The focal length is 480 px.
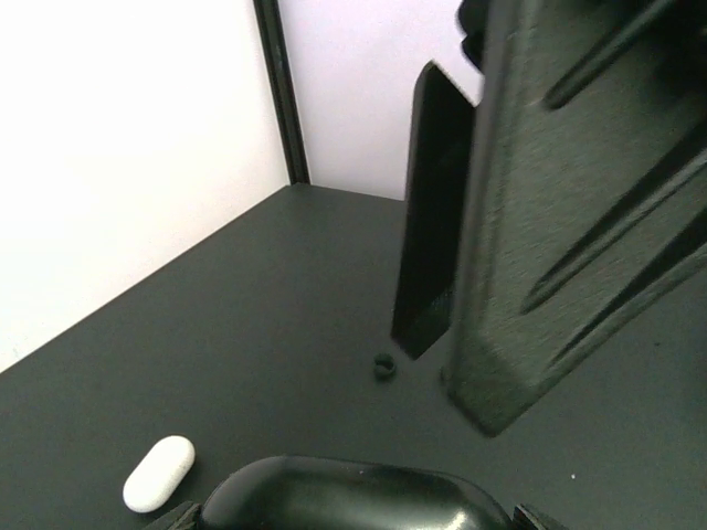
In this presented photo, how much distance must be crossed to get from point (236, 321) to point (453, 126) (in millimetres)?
471

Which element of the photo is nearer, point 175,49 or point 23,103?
point 23,103

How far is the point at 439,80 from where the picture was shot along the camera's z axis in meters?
0.16

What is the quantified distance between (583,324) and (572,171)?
0.087 ft

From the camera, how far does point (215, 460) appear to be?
16.56 inches

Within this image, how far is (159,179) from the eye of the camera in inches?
27.59

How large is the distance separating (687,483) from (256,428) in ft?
1.16

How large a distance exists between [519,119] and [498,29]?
0.01 meters

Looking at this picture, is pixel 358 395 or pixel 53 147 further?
pixel 53 147

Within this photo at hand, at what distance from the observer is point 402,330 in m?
0.15

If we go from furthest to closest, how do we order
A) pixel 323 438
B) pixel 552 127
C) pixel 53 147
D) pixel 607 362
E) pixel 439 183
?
pixel 53 147 → pixel 607 362 → pixel 323 438 → pixel 439 183 → pixel 552 127

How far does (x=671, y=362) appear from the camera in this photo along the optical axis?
44.8cm

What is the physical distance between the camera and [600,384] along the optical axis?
437mm

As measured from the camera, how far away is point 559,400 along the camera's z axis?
42.9cm

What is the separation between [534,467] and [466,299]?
358 mm

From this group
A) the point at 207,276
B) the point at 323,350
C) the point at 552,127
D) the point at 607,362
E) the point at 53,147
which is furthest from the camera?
the point at 207,276

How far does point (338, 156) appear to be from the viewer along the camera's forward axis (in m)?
0.88

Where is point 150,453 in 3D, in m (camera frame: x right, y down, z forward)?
(-0.174, 0.162, 0.411)

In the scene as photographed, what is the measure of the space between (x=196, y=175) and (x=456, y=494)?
738mm

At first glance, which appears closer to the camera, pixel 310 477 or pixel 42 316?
pixel 310 477

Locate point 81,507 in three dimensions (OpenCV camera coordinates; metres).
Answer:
(-0.228, 0.203, 0.399)

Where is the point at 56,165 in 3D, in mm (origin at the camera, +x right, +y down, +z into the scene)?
(-355, -120, 576)

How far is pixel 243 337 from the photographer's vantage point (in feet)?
1.82
